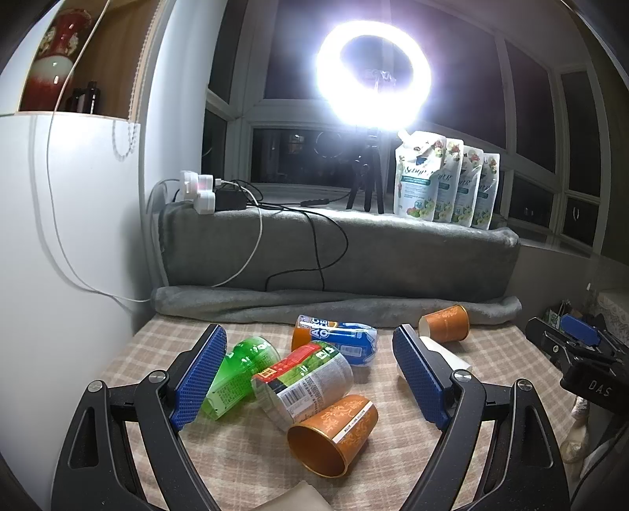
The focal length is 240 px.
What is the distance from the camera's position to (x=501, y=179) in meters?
1.097

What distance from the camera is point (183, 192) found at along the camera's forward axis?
38.2cm

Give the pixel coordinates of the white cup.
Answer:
(444, 354)

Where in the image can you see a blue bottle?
[338, 342]

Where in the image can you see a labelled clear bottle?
(305, 383)

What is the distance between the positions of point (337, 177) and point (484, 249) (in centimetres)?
87.4

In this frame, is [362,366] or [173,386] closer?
[173,386]

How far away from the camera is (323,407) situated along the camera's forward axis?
0.731 feet

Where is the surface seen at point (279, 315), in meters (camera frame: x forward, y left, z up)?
(0.430, 0.056, -0.098)

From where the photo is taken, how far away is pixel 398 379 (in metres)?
0.314

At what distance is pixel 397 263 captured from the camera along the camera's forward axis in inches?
17.60

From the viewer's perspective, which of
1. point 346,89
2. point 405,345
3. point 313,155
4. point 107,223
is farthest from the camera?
point 313,155

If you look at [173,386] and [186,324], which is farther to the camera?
[186,324]

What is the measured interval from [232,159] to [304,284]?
2.812 ft

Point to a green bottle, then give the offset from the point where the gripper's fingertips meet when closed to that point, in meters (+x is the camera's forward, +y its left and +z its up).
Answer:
(236, 374), offset (0.113, 0.083, -0.093)

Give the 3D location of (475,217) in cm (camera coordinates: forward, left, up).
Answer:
(54.1, -45.1, 11.9)

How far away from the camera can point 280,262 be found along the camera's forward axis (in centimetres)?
44.6

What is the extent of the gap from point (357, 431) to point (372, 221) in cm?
34.5

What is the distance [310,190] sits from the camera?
3.832 ft

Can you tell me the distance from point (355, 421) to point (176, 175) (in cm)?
64.1

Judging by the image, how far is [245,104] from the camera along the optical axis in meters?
0.959
